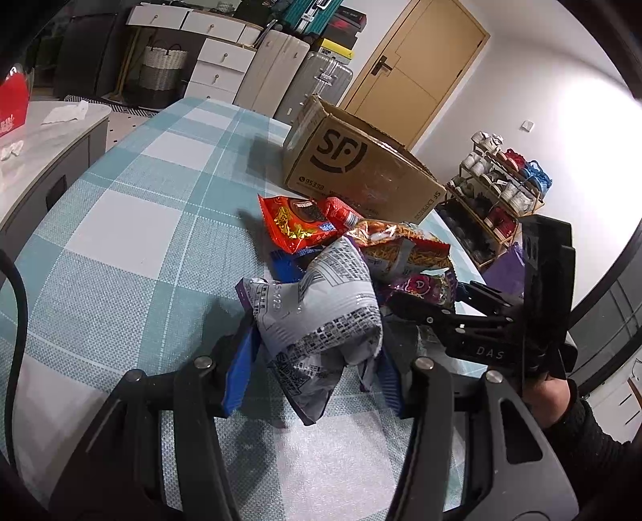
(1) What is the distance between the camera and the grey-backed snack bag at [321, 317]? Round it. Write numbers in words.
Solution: nine centimetres
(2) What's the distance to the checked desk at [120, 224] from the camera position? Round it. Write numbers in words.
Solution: seventeen centimetres
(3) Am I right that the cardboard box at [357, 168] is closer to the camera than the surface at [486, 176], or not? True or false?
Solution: true
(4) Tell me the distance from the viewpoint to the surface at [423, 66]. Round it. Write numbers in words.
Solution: two hundred sixteen centimetres
